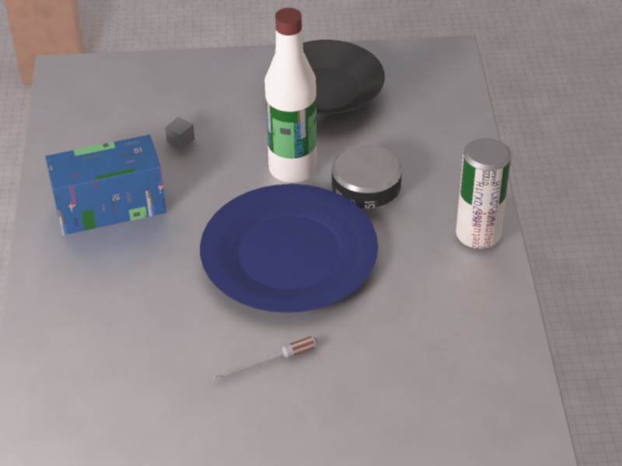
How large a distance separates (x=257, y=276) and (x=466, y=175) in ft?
0.87

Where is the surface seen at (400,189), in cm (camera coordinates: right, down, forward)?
(10.8, -5.3, 162.8)

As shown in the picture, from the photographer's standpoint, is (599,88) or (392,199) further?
(599,88)

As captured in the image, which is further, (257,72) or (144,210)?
(257,72)

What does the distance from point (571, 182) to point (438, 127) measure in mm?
1114

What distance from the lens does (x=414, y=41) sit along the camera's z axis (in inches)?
72.67

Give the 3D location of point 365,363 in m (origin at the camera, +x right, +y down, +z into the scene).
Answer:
(0.059, 0.142, 1.451)

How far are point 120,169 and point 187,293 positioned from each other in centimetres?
16.8

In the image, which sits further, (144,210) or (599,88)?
(599,88)

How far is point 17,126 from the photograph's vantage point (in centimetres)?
291.3

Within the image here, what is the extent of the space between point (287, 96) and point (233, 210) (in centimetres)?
15.4

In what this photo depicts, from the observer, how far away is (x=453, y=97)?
1761 mm

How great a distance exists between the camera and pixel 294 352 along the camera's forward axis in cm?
145.1

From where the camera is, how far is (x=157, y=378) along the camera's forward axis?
144.0 centimetres

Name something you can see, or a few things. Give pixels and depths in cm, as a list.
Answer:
- bottle (291, 103): 156.1 cm

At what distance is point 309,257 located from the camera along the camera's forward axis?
1557 mm

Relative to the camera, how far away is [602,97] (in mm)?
2958

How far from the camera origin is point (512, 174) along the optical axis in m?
2.79
